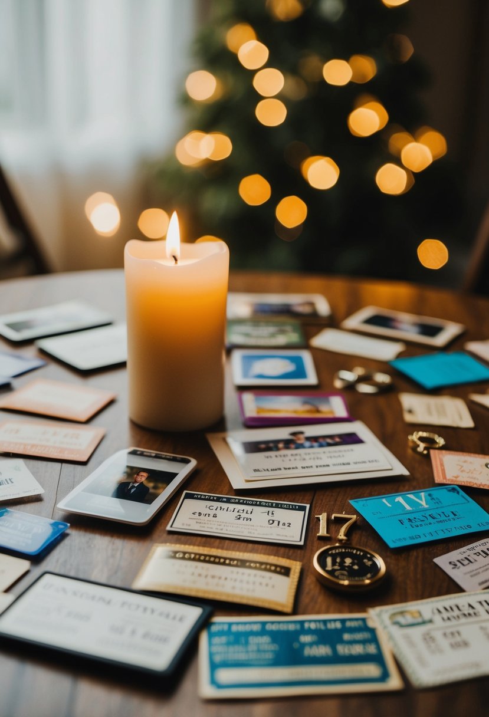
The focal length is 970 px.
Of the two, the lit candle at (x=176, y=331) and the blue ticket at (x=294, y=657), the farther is the lit candle.
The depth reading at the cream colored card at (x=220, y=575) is 56.4 cm.
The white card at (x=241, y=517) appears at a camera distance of 61.6 cm.
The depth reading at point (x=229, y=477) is 65.9 cm.
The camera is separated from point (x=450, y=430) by 74.3 cm.
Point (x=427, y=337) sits 93.2 cm from the camera.
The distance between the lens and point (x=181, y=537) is 59.9 cm.
